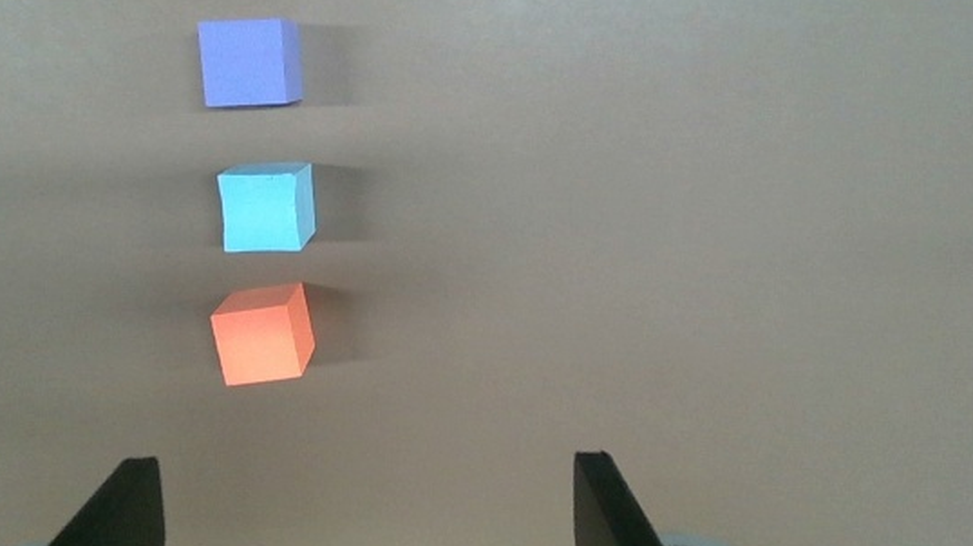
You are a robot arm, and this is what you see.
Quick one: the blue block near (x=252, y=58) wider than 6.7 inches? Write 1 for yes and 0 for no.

0

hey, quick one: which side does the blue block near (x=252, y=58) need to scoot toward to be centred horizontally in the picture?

Right

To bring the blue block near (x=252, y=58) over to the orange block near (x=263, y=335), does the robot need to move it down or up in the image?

Down

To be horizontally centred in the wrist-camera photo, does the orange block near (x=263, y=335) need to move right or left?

Right

